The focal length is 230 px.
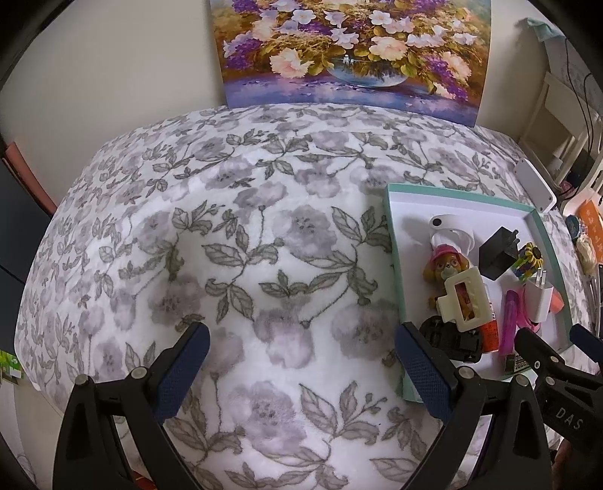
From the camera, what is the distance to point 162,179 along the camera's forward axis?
0.331m

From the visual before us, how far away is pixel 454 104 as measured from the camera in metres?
0.350

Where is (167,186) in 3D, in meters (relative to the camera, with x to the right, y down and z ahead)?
(-0.219, -0.120, 0.321)

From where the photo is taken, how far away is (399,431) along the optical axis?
154 mm

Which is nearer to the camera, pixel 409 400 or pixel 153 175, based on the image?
pixel 409 400

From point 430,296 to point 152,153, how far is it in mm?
549

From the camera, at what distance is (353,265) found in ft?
0.776

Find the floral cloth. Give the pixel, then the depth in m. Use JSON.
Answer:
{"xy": [241, 234], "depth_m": 0.263}

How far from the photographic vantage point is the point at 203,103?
46.1 centimetres

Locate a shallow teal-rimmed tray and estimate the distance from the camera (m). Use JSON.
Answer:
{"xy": [394, 241], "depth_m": 0.217}

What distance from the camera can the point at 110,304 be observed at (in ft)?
0.744

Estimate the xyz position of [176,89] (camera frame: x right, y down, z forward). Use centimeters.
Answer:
(-32.3, -44.2, 41.9)

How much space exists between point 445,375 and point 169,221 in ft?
1.099

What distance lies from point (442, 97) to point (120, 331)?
0.708 m

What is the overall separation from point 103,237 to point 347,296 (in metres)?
0.387

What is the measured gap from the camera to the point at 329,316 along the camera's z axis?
0.700ft

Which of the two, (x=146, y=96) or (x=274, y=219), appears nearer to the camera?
(x=274, y=219)

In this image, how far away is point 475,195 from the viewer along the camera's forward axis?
0.240 meters

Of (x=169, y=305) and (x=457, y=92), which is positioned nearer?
(x=169, y=305)
